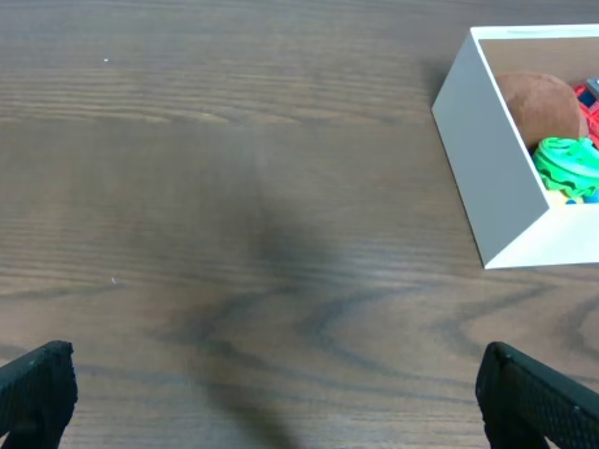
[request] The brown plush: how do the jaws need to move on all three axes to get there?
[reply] Right: 222 mm, up: 4 mm, forward: 277 mm.
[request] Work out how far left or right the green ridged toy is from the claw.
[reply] Right: 221 mm.
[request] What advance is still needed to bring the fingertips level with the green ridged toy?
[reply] 219 mm.
